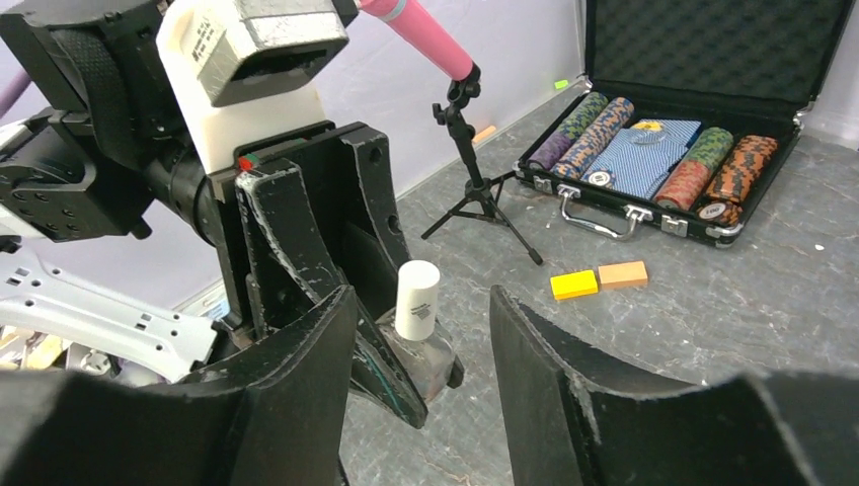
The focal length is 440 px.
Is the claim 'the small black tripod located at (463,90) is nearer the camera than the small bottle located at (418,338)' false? Yes.
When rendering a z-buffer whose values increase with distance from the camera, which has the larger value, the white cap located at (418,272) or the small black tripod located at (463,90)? The small black tripod.
